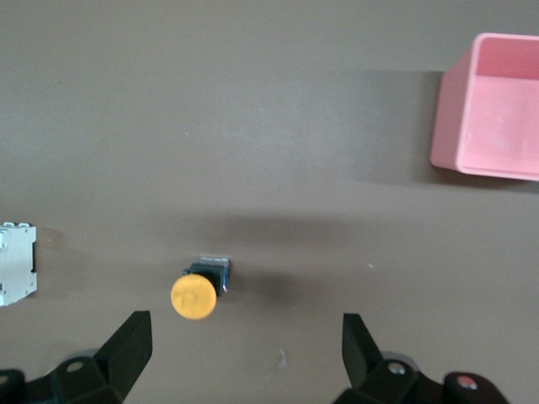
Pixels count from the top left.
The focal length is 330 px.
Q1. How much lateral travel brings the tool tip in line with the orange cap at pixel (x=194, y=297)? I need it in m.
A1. Left: 0.053 metres

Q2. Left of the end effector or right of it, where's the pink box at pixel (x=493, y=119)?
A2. Right

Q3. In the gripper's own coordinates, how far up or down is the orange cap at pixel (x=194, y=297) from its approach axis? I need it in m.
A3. Down: 0.032 metres

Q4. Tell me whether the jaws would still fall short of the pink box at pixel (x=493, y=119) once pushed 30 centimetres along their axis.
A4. No

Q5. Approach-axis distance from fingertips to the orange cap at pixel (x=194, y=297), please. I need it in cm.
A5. 10.7 centimetres

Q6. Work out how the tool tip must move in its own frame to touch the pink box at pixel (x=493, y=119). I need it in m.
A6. Right: 0.232 metres; up: 0.124 metres; forward: 0.170 metres

